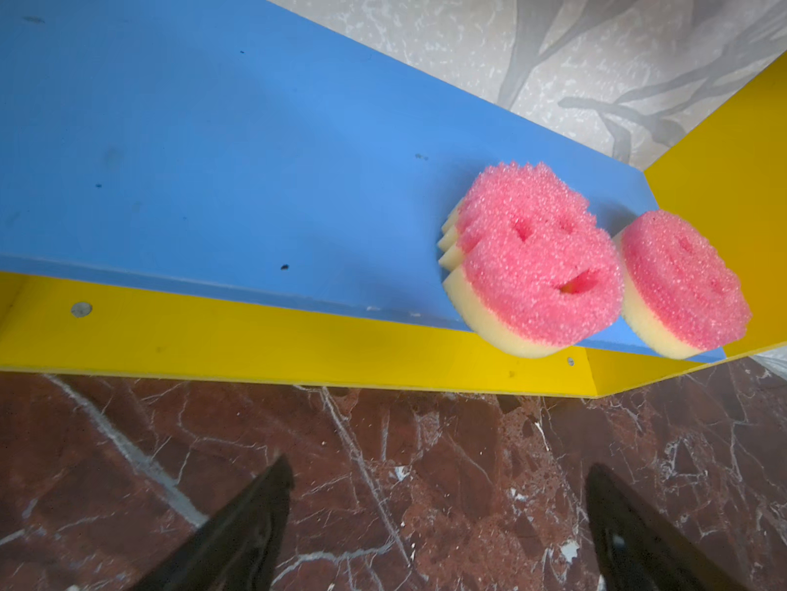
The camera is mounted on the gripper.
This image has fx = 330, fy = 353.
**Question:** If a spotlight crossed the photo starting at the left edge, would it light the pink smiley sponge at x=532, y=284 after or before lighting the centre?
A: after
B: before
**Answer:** A

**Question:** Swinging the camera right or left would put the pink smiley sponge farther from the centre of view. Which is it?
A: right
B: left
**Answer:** B

